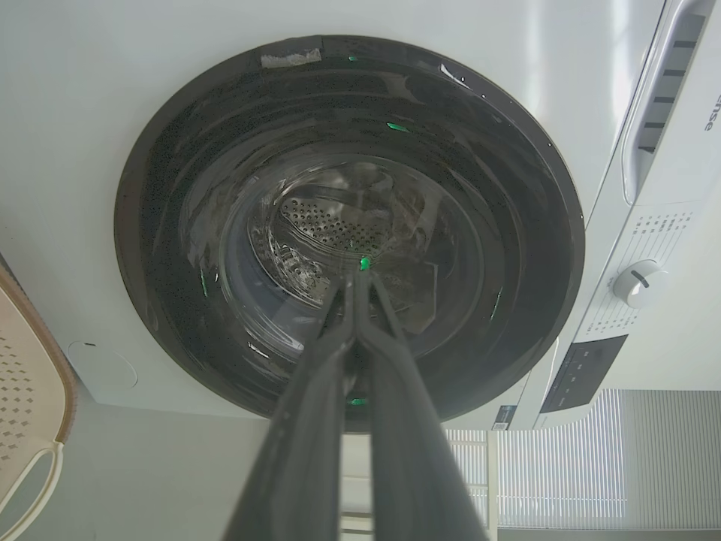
**The knob: how wide (inches)? Answer in JSON.**
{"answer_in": 2.4}

**How far from the camera would you say the knob is (inches)? Answer in JSON.**
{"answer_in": 17.6}

